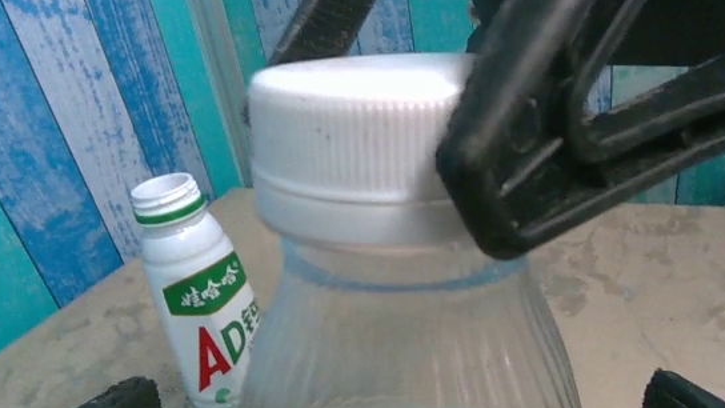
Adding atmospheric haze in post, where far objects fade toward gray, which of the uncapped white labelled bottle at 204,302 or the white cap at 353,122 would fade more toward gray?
The uncapped white labelled bottle
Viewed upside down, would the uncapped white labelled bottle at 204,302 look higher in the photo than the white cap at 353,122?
Yes
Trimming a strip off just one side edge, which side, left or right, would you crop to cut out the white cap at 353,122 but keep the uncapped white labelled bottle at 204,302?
Right
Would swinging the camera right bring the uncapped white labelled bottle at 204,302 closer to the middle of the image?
No
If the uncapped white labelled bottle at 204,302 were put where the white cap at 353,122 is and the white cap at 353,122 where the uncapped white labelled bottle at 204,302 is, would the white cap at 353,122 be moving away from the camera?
Yes
